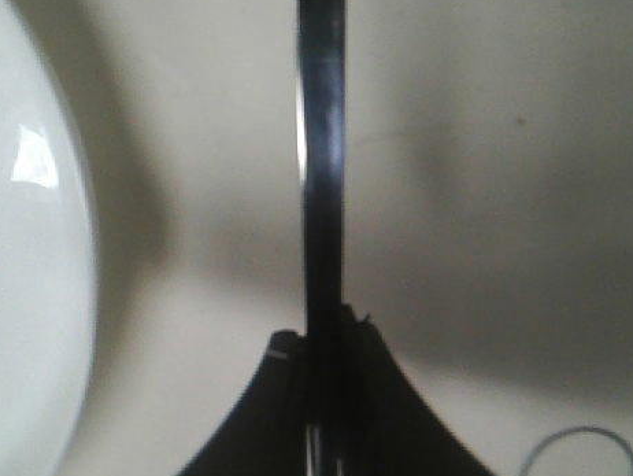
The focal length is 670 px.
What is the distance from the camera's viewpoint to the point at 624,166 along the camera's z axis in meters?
0.142

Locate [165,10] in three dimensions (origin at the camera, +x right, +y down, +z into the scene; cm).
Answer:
(-3.2, -4.8, 14.2)

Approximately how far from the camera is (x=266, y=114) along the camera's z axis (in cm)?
14.6

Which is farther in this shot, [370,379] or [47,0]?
[47,0]

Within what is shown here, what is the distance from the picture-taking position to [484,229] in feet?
0.487

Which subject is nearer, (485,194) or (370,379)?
(370,379)

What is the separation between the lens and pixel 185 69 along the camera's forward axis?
0.144m

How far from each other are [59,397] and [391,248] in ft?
0.266

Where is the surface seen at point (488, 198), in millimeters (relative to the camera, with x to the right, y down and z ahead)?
(37, -9, 147)

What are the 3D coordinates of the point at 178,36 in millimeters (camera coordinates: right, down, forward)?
(-30, -43, 143)

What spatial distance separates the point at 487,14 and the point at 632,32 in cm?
2.9

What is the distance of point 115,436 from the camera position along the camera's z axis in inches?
6.74

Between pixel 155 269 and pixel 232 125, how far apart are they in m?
0.038

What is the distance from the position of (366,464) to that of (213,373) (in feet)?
0.294

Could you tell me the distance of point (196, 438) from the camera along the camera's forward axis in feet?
0.554

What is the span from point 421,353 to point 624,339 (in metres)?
0.044

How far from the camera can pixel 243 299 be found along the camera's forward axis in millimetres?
158

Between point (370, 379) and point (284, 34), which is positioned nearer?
point (370, 379)

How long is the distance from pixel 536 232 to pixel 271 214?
0.058m

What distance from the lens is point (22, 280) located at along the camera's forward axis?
0.157 metres

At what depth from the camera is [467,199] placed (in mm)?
147
